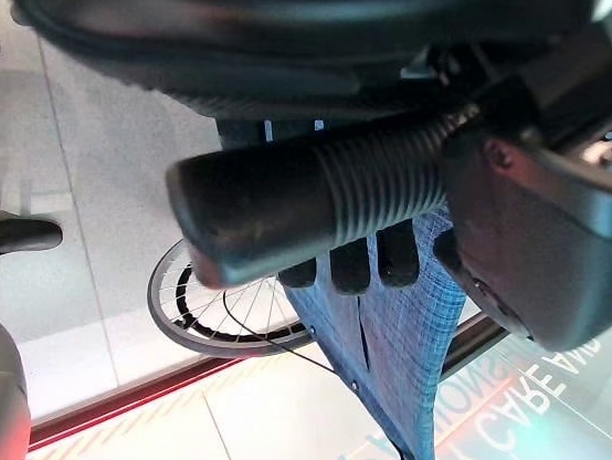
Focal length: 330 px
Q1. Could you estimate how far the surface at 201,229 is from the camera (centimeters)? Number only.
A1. 6.7

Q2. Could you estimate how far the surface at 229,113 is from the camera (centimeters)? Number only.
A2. 7.4

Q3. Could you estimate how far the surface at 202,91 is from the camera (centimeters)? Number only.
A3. 6.3

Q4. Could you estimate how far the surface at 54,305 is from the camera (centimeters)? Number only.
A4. 82.4

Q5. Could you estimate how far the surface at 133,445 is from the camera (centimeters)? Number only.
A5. 95.6

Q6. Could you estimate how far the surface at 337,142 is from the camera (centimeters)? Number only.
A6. 7.7

